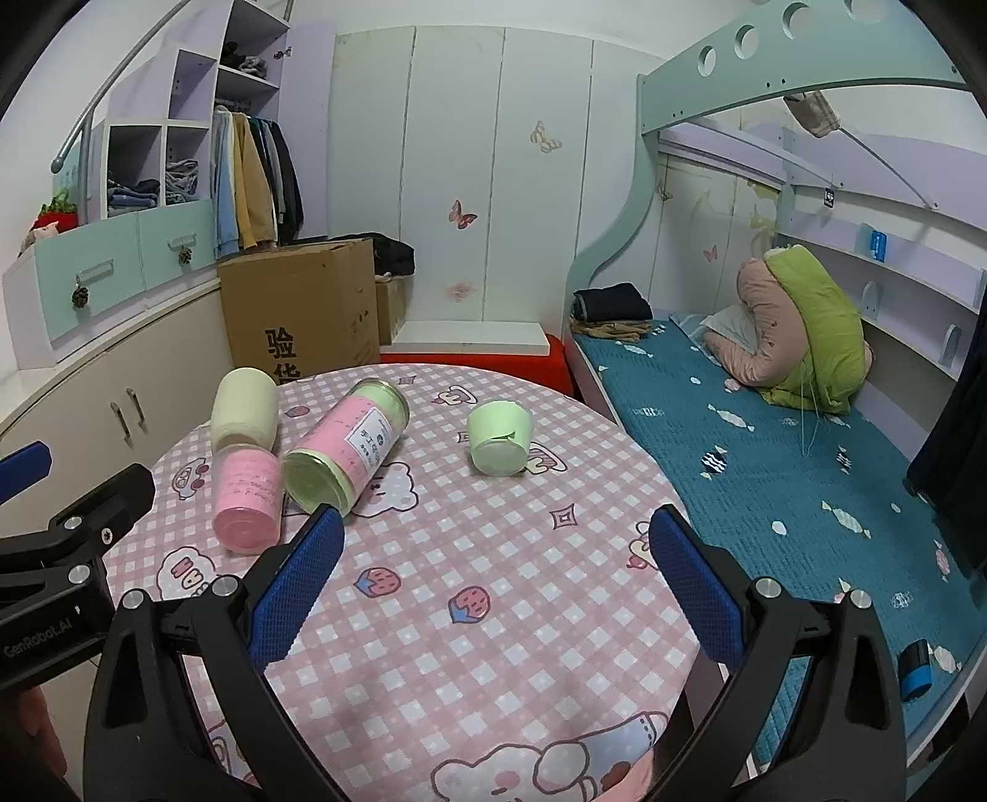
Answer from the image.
Would pulling the pink-labelled jar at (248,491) to the left bring it closer to the centre of the photo? Format: JSON
Answer: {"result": "no"}
For the pink-labelled jar to come early in a sideways sweep across the picture, which side should the sweep start on, left or right? Format: JSON
Answer: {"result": "left"}
